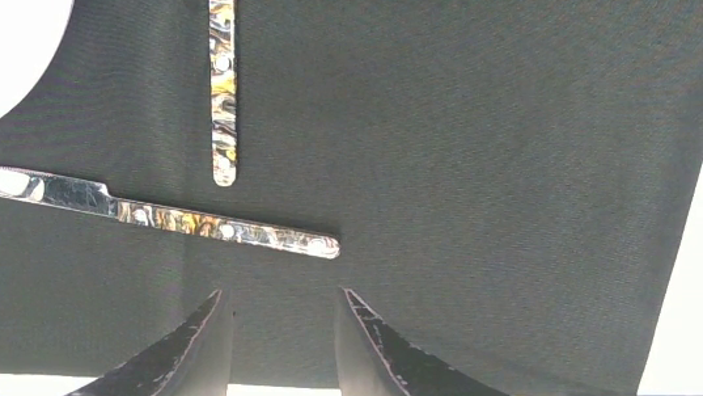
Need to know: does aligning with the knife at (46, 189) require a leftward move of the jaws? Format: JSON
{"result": true}
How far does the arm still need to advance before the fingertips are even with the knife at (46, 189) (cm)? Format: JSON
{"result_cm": 10.9}
